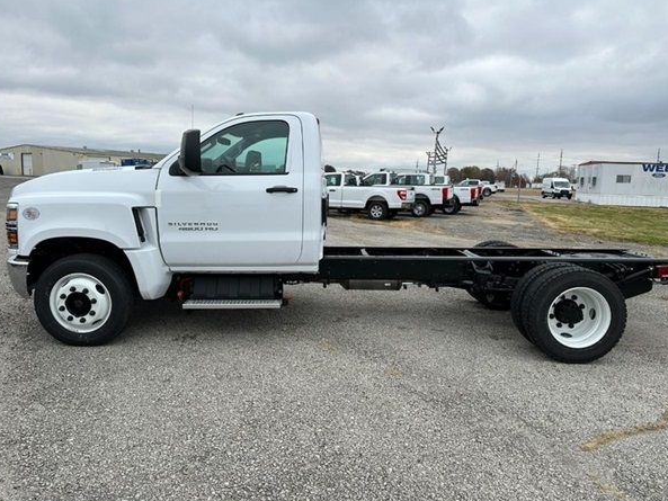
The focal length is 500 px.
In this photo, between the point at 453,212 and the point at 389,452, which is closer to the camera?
the point at 389,452

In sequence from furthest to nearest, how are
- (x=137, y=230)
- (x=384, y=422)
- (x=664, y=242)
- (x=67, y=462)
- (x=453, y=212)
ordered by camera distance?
(x=453, y=212) > (x=664, y=242) > (x=137, y=230) > (x=384, y=422) > (x=67, y=462)

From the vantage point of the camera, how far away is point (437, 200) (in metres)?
22.7

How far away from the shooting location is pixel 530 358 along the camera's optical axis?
471 centimetres

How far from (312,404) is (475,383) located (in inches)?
54.3

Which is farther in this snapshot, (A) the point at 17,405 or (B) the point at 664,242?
(B) the point at 664,242

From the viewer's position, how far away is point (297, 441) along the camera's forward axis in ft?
10.4

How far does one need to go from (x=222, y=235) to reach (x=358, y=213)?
60.6ft

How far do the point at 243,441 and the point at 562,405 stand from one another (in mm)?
2335

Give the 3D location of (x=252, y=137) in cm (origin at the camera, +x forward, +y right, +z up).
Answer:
(474, -76, 106)

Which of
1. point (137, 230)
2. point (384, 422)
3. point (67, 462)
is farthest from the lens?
point (137, 230)

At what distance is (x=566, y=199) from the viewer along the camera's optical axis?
5190 centimetres

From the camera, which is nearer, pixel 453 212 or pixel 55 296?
pixel 55 296

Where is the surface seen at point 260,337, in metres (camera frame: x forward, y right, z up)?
(5.07, -0.74, -0.87)

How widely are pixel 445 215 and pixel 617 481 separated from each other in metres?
22.5

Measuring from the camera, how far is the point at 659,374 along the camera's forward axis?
14.4 feet

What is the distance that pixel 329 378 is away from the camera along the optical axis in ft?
13.5

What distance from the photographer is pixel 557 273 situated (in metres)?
4.56

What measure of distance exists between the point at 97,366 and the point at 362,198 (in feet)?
56.2

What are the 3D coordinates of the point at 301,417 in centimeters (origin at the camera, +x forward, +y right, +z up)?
(347, -22, -114)

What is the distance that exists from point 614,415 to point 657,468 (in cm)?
64

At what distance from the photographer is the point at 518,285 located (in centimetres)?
481

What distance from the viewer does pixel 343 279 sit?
5125 millimetres
